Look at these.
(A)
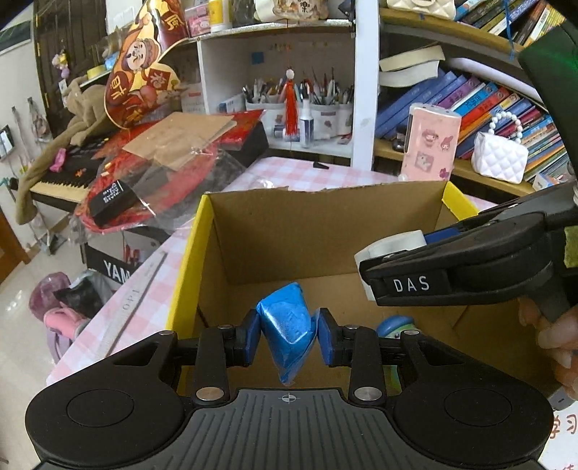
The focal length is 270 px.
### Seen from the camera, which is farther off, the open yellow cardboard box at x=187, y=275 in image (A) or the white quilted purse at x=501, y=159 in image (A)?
The white quilted purse.

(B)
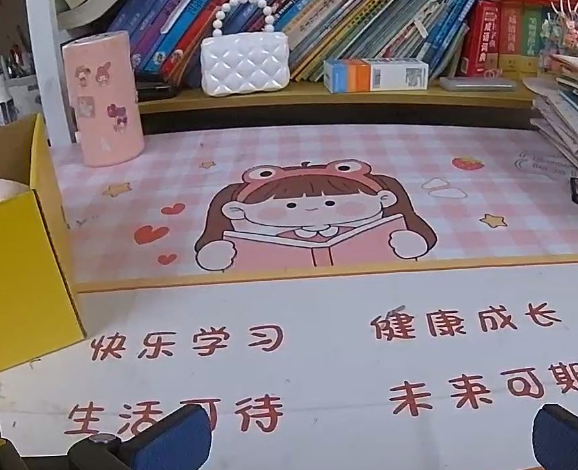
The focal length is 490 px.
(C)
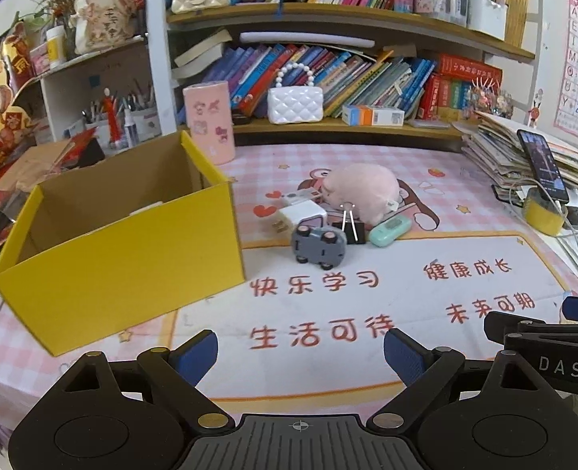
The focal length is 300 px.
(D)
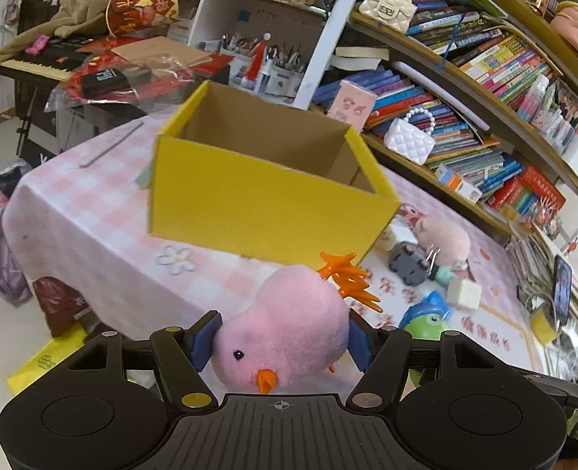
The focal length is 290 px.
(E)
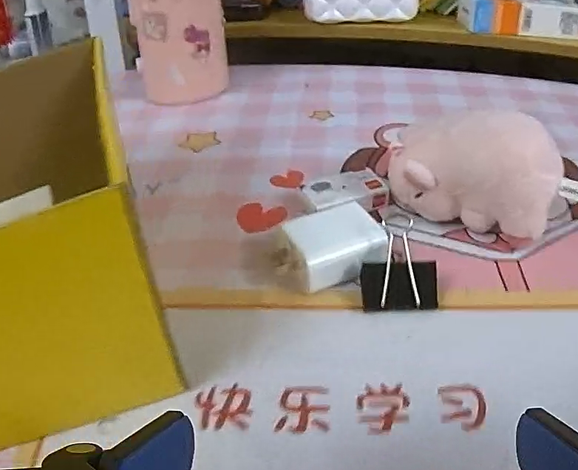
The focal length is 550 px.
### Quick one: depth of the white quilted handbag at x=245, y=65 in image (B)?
Roughly 674 millimetres.

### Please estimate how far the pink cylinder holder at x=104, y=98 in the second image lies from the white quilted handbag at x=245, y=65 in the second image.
Roughly 205 millimetres.

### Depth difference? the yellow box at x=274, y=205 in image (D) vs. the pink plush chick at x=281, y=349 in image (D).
Roughly 165 millimetres.

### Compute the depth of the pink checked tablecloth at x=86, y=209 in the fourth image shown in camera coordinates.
Roughly 270 millimetres.

